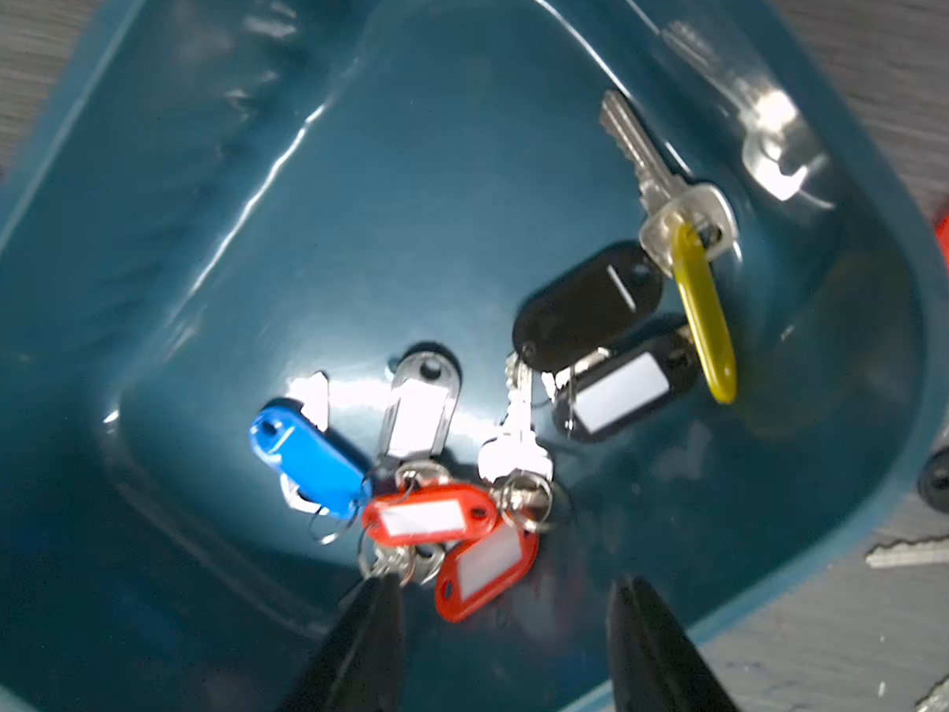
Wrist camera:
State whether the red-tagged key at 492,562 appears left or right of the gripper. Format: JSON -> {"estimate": "left"}
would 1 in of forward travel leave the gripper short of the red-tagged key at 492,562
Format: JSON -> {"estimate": true}
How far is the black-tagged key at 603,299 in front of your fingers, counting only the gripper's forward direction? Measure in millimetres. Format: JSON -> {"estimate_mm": 81}
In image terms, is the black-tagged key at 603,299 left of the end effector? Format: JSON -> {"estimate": false}
